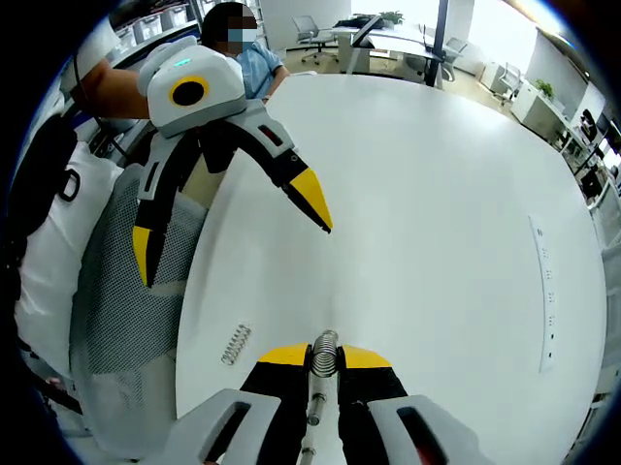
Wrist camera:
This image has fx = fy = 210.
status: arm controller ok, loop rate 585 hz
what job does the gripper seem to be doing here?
it seems to be handling a small metal spring, maybe fitting it onto a rod.
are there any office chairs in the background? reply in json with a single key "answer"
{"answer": "yes"}
Which object has the greater depth, the spot at pixel <384, 84> or the spot at pixel <240, 216>?
The spot at pixel <384, 84>.
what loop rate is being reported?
585 hz
From this vantage point, how far off is the spring at <323, 352> (millimeters)? A rough figure will do. Say it as you would aloud.
One hundred three millimetres.
The spring at <323, 352> is how far from the spot at pixel <166, 295> (millimeters)? A rough figure will do. Say it as you would aloud.
Two hundred sixty-one millimetres.
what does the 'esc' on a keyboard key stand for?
escape
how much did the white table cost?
i can't tell the table's price from a photo.
How far away from the viewer does the spot at pixel <321, 170> sit (millimeters)? A rough figure will do. Say it as you would aloud.
Two hundred ninety-one millimetres.
